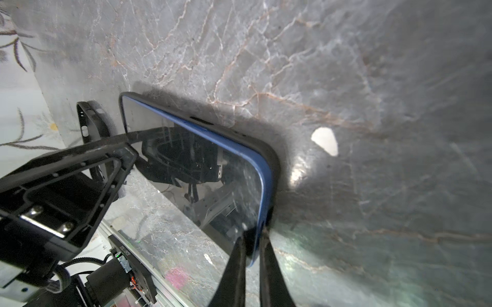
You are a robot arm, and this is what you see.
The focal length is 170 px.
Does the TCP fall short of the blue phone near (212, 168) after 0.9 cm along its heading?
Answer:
Yes.
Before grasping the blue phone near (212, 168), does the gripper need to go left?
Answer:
Yes.
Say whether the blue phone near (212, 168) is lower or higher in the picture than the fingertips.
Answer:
Higher.
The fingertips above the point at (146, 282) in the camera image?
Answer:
Yes.
